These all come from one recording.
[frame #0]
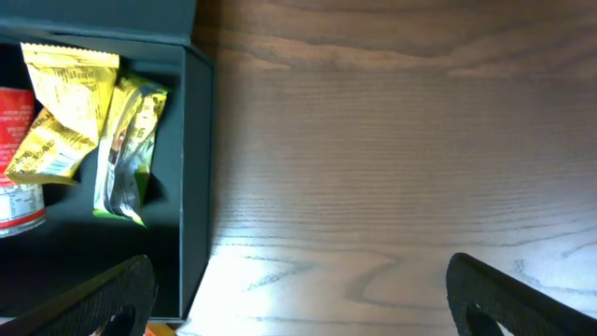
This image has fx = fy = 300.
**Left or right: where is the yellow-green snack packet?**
left

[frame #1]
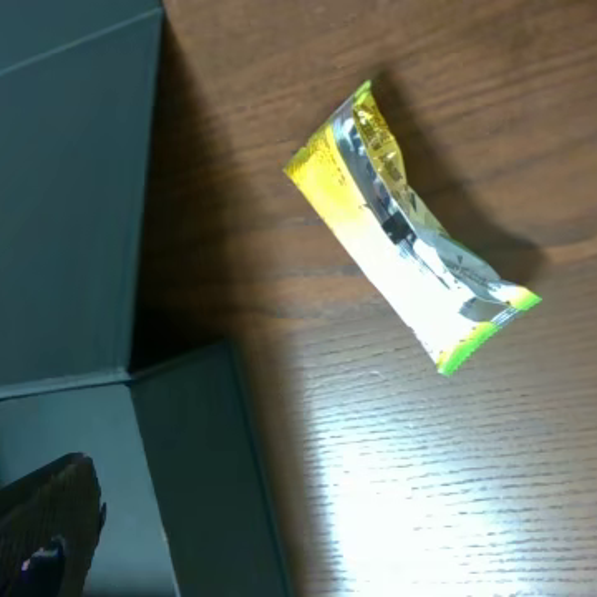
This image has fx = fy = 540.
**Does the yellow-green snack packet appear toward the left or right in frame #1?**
right

